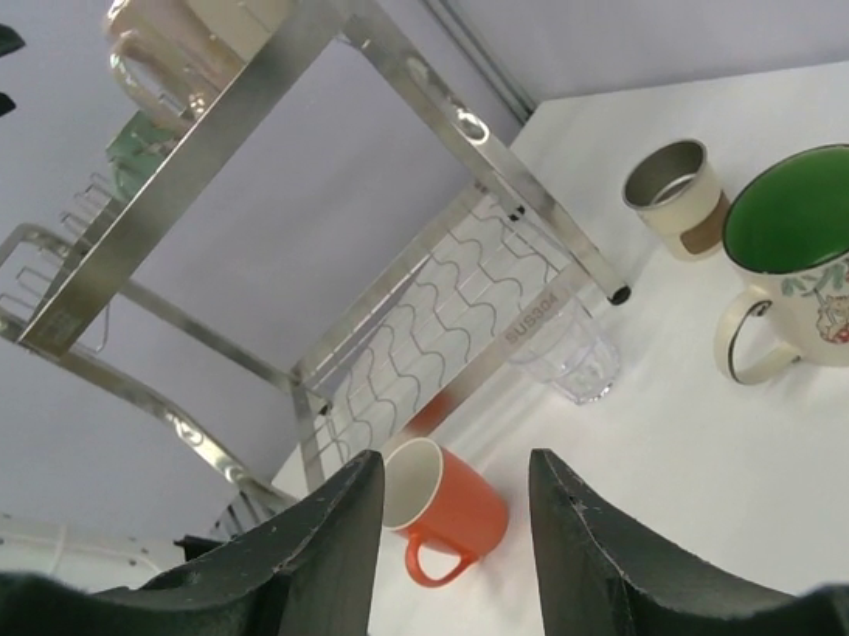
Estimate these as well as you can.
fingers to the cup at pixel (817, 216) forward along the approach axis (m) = 0.279
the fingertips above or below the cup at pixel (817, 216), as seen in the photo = below
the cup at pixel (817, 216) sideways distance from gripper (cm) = right: 24.9
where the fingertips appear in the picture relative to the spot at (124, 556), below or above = above
